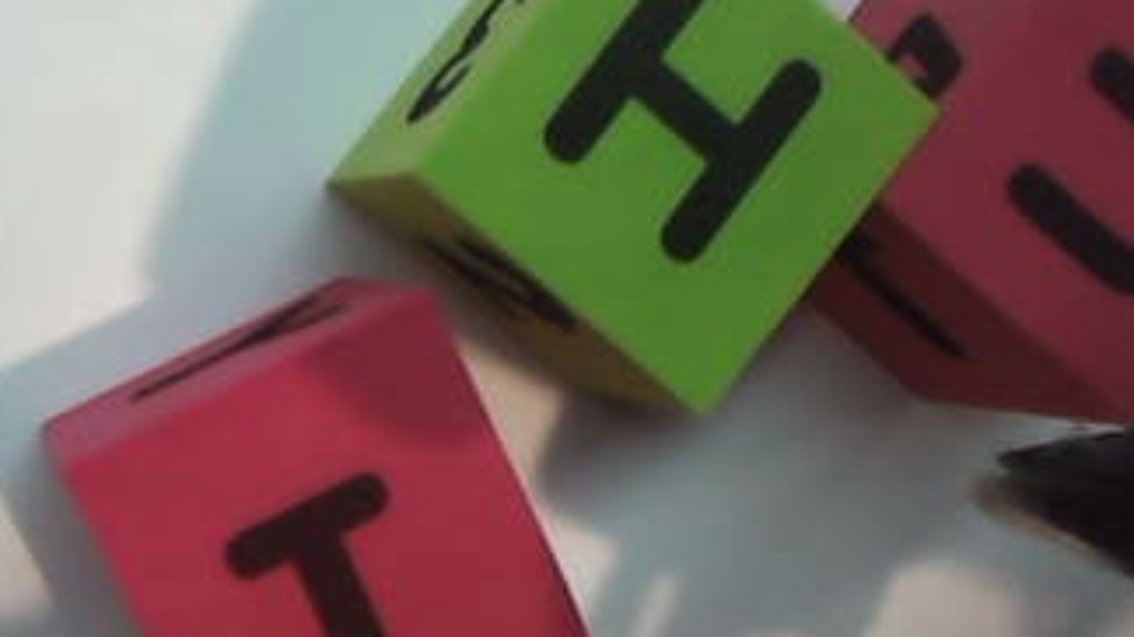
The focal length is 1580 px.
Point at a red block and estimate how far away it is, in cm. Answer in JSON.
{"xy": [299, 495], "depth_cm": 19.1}
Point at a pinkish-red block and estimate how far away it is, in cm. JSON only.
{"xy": [1107, 169], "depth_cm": 21.4}
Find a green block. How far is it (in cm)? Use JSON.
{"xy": [642, 134], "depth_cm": 19.8}
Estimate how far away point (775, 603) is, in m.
0.261
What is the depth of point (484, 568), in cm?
19.7
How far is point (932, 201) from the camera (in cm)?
20.8
